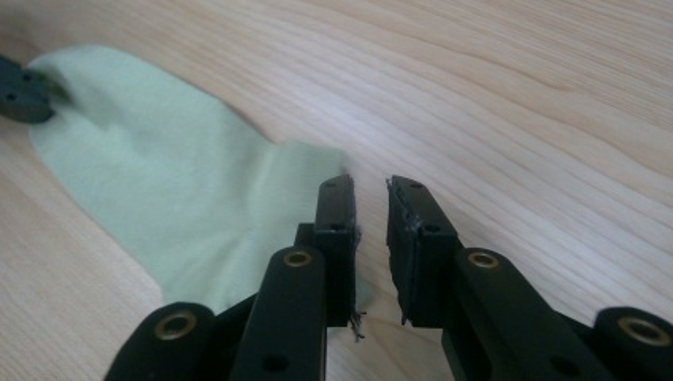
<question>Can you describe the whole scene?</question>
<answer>The view looks down at a light wood-grain surface, with a black two-fingered gripper reaching in from the bottom. A pale green piece of cloth, shaped like a sock, lies on the left side and runs partly behind the gripper. Another black object, perhaps part of a second gripper, touches the cloth at the left edge, and the right side of the surface is bare.</answer>
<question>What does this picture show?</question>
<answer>A black robot gripper is over a light wood-grain surface with a pale green piece of fabric that looks like a sock lying on it.</answer>
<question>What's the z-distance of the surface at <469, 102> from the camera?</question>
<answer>154 mm</answer>
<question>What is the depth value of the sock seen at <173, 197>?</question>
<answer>153 mm</answer>
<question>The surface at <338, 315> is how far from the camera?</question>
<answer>78 mm</answer>
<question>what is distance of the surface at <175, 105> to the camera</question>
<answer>162 mm</answer>
